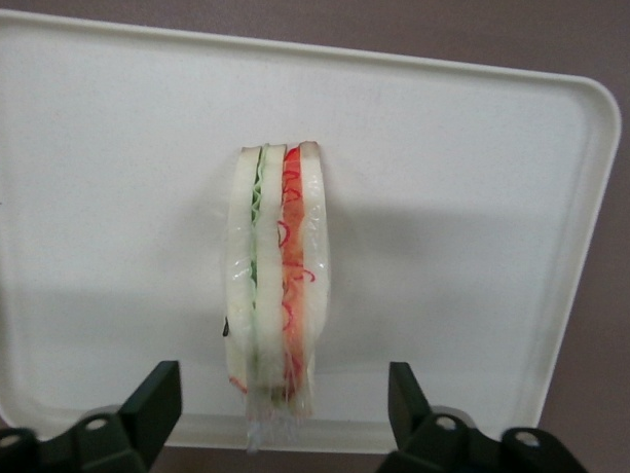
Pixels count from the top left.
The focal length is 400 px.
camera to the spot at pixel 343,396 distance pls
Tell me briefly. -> I'd say 11.2 inches.
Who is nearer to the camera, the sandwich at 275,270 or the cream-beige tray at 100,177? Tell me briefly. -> Should be the sandwich.
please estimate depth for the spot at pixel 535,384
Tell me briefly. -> Around 11.3 inches.
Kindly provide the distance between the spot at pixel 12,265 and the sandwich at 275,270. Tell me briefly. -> 7.2 inches or so.
